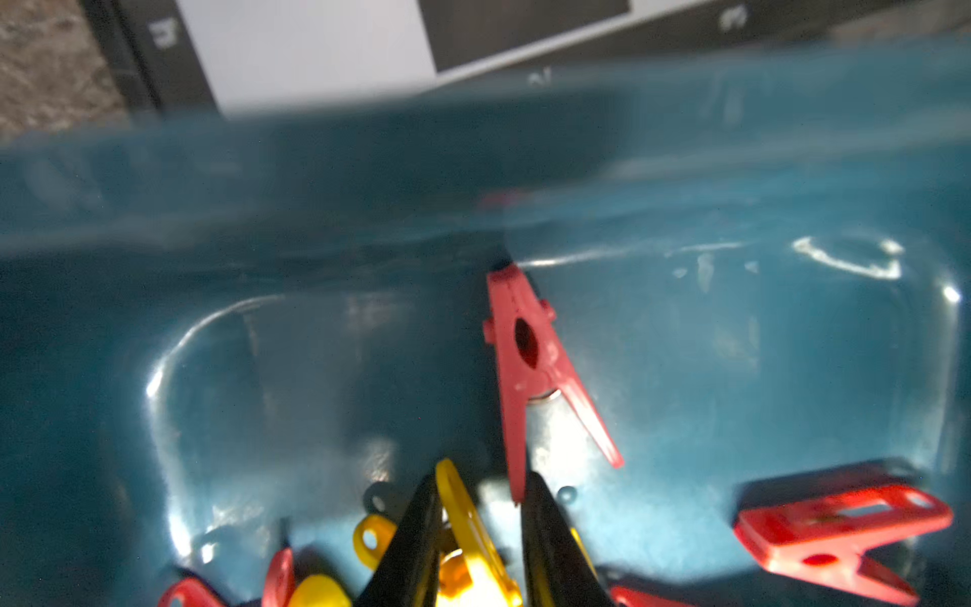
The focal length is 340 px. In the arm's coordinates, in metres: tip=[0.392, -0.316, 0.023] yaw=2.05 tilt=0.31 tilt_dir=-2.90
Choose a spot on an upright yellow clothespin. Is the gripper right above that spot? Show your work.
Upright yellow clothespin: at (461, 516)
Spot straight below the gripper: (477, 487)
Error right in the image ≈ -0.004 m
Error up in the image ≈ 0.000 m
Image right, in the arm's axes = (cos(yaw), sin(yaw)) = (cos(2.05), sin(2.05)) = (-0.461, 0.887)
Image up, in the arm's axes = (-sin(yaw), cos(yaw)) = (-0.887, -0.461)
Move = error right × image right + error up × image up = -0.004 × (-0.461, 0.887) + 0.000 × (-0.887, -0.461) = (0.002, -0.004) m
New position = tip + move = (0.392, -0.316) + (0.002, -0.004) = (0.394, -0.320) m
Distance to move = √(0.002² + (-0.004)²) = 0.004 m
Lined up (within 0.02 m)? 0.004 < 0.02, so yes
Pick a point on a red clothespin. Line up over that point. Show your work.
Red clothespin: at (526, 358)
Spot straight below the gripper: (477, 487)
Error right in the image ≈ 0.011 m
Error up in the image ≈ 0.039 m
Image right, in the arm's axes = (cos(yaw), sin(yaw)) = (cos(2.05), sin(2.05)) = (-0.461, 0.887)
Image up, in the arm's axes = (-sin(yaw), cos(yaw)) = (-0.887, -0.461)
Move = error right × image right + error up × image up = 0.011 × (-0.461, 0.887) + 0.039 × (-0.887, -0.461) = (-0.040, -0.008) m
New position = tip + move = (0.392, -0.316) + (-0.040, -0.008) = (0.352, -0.324) m
Distance to move = √((-0.040)² + (-0.008)²) = 0.041 m
Lined up before the move (within 0.02 m)? 0.041 ≥ 0.02, so no
